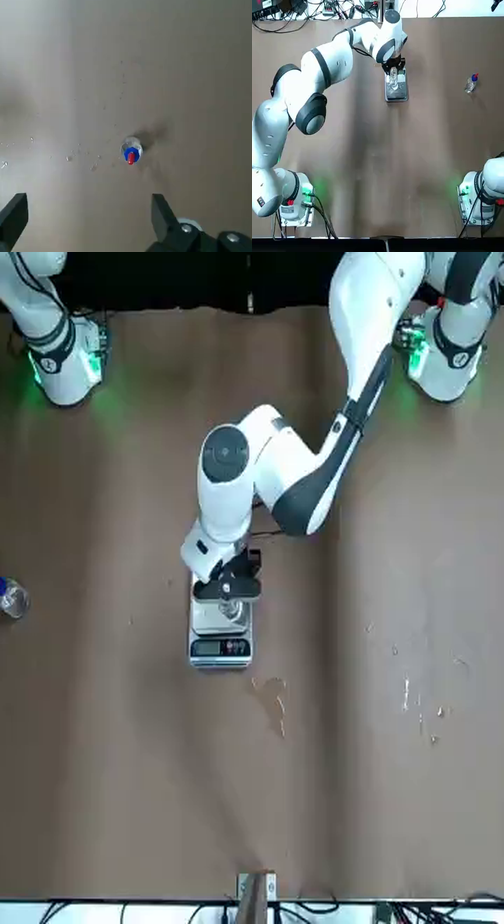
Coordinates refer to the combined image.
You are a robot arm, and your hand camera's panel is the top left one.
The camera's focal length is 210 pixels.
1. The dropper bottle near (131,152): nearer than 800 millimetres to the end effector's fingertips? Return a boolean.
true
